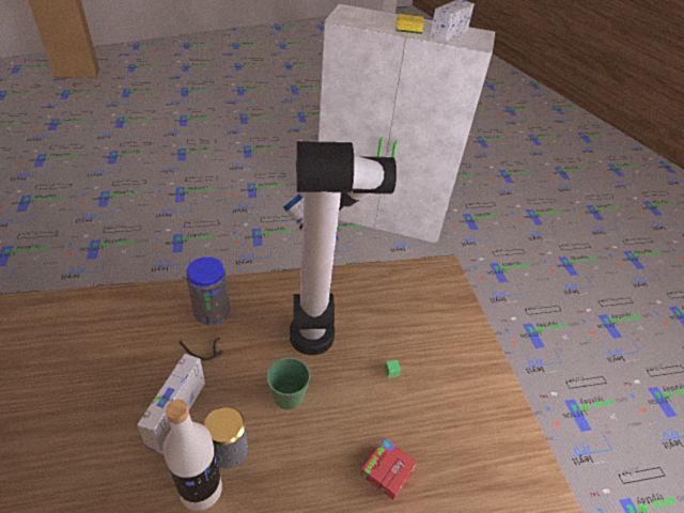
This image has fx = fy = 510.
What depth does the camera see the box at pixel (388,468) at?
96.8 cm

Would you say the spot at pixel (313,285) is behind the bottle at pixel (191,459), depth-wise, from the camera's view? Write 1 for yes and 0 for no.
1

How much is the distance from the box at pixel (388,468) to the spot at pixel (630,455)?
118.3 cm

Estimate the camera's range to the jar at pixel (208,290).
111.6 cm

